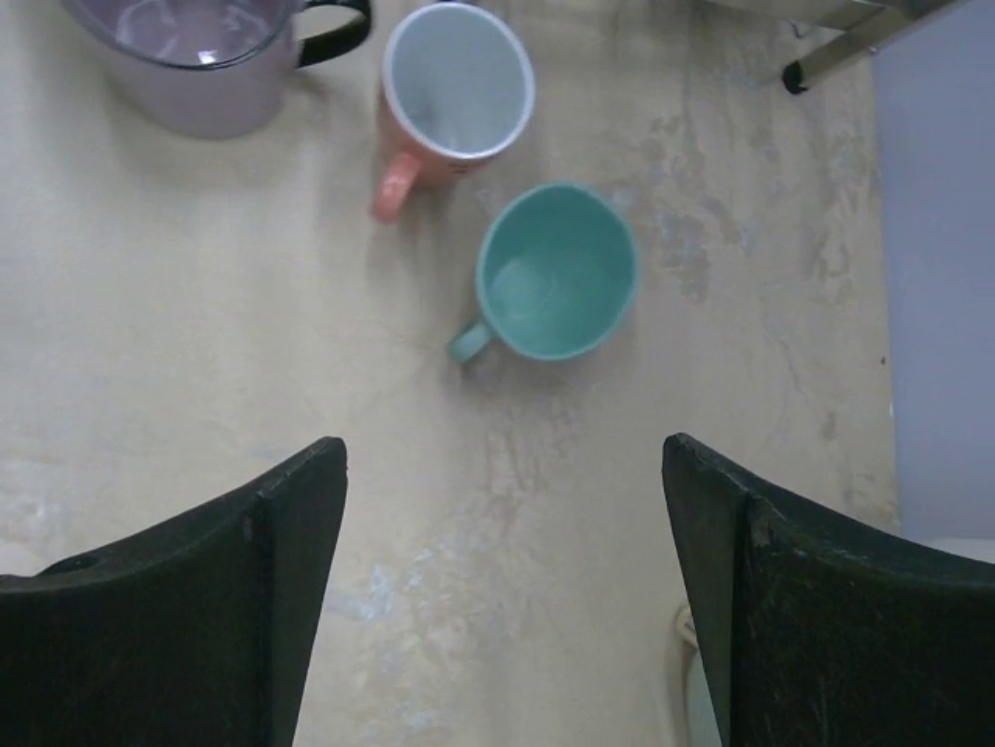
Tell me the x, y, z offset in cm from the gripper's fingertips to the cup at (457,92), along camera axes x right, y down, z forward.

(-2.4, -15.9, 15.1)

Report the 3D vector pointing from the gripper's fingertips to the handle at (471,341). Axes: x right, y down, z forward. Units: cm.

(-1.7, -3.6, 16.1)

